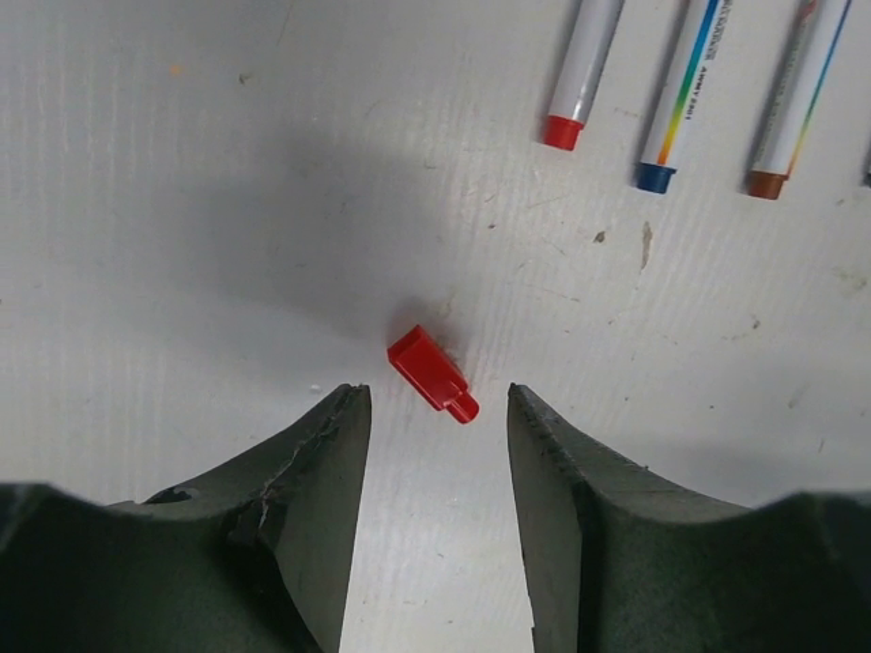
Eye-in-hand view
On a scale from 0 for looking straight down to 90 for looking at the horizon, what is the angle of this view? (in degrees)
23

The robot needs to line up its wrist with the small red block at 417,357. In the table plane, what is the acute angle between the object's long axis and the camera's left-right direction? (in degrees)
48

